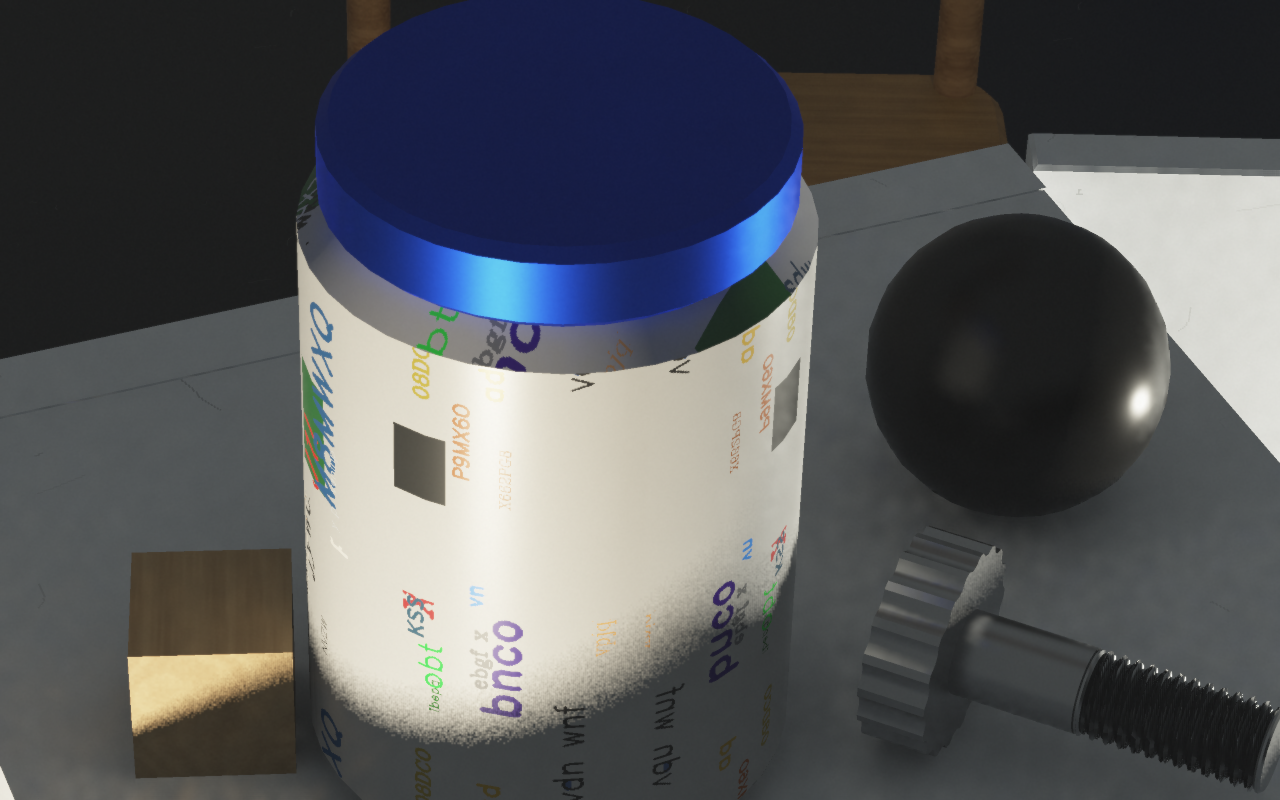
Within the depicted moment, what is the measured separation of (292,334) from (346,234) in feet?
0.59

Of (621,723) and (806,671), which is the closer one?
(621,723)

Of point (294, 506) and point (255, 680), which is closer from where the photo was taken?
point (255, 680)

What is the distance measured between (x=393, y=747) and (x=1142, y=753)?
0.444 feet

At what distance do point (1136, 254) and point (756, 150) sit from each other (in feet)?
0.85

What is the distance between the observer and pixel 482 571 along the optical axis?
2.083ft

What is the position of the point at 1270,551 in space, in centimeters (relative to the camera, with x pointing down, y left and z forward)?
(2.8, -11.8, 75.2)

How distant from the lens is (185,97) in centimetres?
340.5

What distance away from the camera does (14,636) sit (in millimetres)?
722

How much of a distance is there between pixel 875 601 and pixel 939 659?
56 mm

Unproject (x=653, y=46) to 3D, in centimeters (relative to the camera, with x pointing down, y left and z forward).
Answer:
(-5.7, -0.2, 64.7)

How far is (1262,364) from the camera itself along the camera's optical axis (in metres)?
0.89

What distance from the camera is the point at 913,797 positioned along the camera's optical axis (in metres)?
0.69

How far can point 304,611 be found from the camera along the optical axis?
730 millimetres

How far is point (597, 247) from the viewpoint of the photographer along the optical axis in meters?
0.60

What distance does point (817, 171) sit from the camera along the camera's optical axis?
2.52 meters

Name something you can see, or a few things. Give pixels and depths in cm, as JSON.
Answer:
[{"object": "cube", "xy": [212, 663], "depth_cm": 67.9}, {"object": "bolt", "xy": [1035, 674], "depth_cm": 68.5}]

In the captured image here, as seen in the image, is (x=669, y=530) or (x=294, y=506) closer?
(x=669, y=530)
